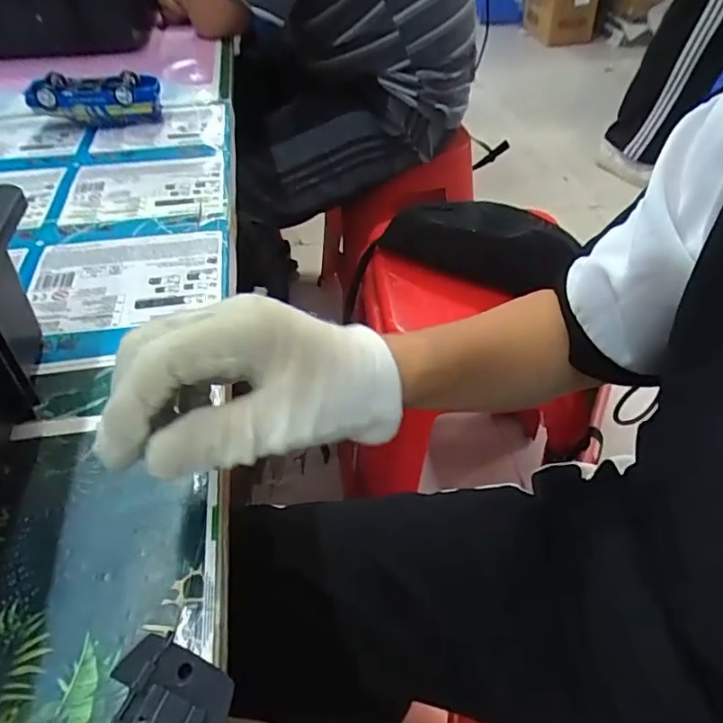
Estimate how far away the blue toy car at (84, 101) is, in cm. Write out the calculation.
Endpoints: (25, 100), (160, 98)
Real span ~ 14.8 cm
Span in the image = sqrt((160 - 25)**2 + (100 - 98)**2) = 135 px
Focal length ~ 550 px
Depth = focal length * real span / span in the image = 550 * 14.8 / 135 = 60.3 cm
